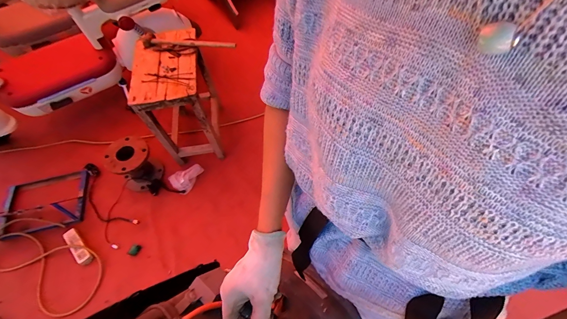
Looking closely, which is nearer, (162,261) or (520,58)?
(520,58)

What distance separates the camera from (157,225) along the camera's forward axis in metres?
1.296

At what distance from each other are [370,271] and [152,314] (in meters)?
0.289

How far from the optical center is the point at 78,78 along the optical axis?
1.496 meters

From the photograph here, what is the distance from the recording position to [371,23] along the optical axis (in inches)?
6.43

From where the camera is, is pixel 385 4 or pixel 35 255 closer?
pixel 385 4

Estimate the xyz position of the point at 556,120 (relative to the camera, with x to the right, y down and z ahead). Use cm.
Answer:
(11.8, -1.7, 12.2)

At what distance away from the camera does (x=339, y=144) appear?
210 mm

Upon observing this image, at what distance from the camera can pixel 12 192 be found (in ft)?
4.715

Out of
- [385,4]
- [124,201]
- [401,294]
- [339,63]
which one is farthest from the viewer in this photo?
[124,201]

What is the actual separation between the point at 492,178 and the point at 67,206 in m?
1.653

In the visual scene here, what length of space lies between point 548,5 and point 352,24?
9.2 cm

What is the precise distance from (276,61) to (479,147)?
9.33 inches

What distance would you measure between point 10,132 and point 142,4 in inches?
44.94

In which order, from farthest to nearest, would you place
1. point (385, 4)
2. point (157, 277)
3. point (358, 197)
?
point (157, 277) > point (358, 197) > point (385, 4)

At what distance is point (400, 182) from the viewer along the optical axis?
0.193m

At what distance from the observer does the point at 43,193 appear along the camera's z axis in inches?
57.86

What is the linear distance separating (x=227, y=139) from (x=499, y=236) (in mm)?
1384

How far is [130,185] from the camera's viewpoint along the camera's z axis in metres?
1.398

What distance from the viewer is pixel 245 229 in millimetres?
1234

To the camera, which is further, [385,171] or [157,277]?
[157,277]

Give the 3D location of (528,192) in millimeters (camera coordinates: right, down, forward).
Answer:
(120, 16, 139)

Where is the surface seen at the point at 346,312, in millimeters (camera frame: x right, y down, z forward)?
(131, 318, 586)
